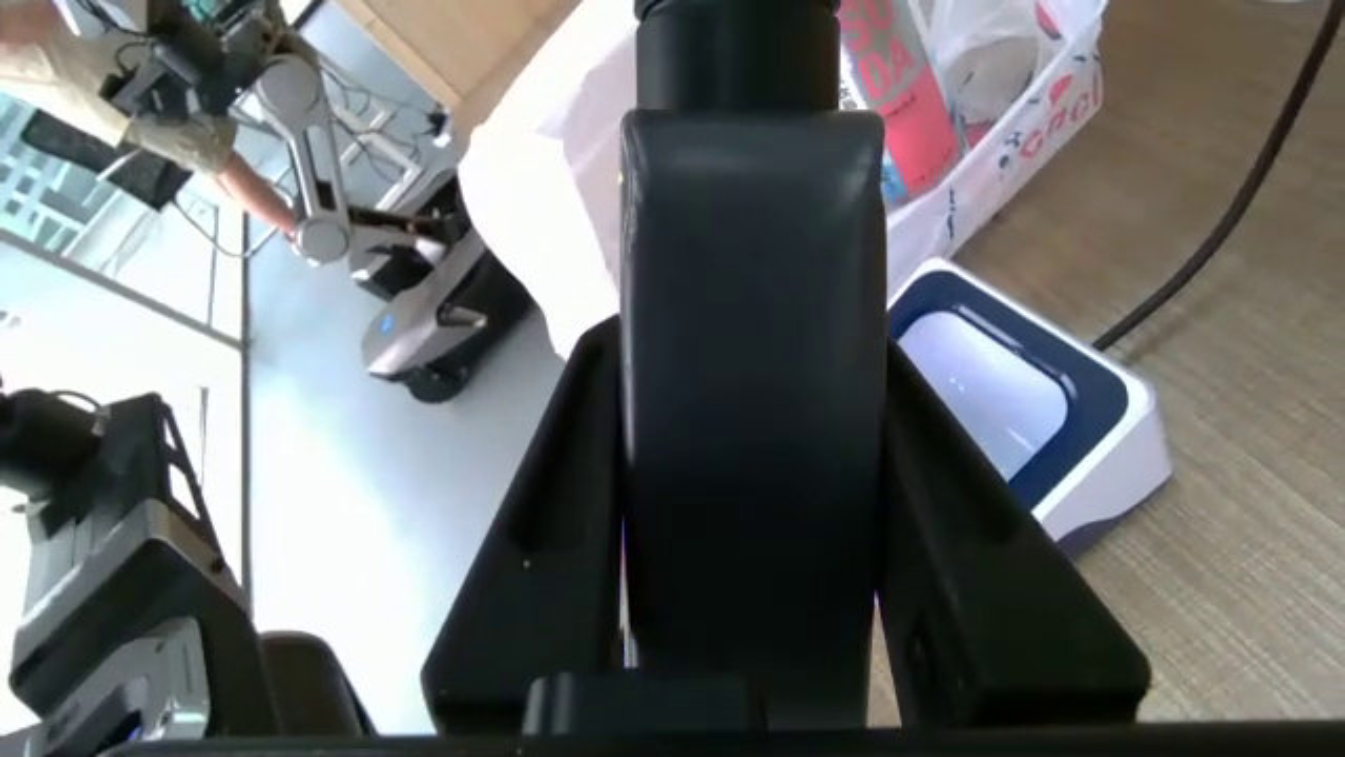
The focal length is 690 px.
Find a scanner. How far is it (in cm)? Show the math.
Pixel: (1032, 411)
Opposite edges: (917, 269), (1140, 504)
Apparent size = sqrt((1140 - 917)^2 + (504 - 269)^2) = 324 px
Real size ≈ 11.2 cm
Depth = focal length * real size / apparent size = 690 * 11.2 / 324 = 23.9 cm
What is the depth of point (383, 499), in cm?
164.4
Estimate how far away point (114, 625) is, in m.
0.48
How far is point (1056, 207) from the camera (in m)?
0.32
